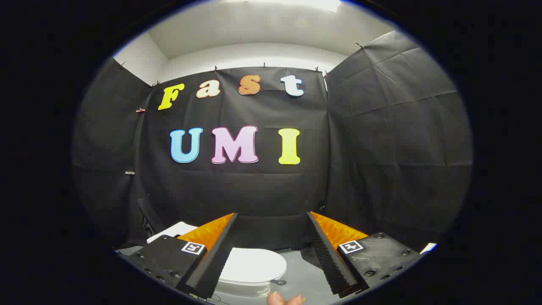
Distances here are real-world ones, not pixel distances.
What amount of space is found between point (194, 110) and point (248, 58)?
0.847m

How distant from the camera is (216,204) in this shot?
0.971 metres

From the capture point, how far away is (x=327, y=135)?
1.110 metres

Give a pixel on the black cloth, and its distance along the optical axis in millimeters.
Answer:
(381, 148), 630 millimeters

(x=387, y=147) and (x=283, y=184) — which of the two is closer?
(x=387, y=147)

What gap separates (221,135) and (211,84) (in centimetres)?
59.9

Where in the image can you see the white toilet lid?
(254, 265)

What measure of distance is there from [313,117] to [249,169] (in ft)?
2.402

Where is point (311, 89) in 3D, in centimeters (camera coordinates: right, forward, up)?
(34.2, 112.3, 70.5)

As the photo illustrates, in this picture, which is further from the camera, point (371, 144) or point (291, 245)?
point (291, 245)

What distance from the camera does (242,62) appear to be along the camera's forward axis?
106.7 cm

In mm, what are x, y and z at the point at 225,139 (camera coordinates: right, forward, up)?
(-383, 1014, 138)

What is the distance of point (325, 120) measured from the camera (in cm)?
111.6

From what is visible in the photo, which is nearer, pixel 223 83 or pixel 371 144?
pixel 371 144

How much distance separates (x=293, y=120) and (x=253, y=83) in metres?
0.534

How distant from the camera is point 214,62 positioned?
3.352 feet

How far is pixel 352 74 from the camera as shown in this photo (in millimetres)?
778

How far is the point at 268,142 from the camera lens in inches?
41.32

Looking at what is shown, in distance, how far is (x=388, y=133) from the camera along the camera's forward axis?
0.579 metres

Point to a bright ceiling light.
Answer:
(296,0)
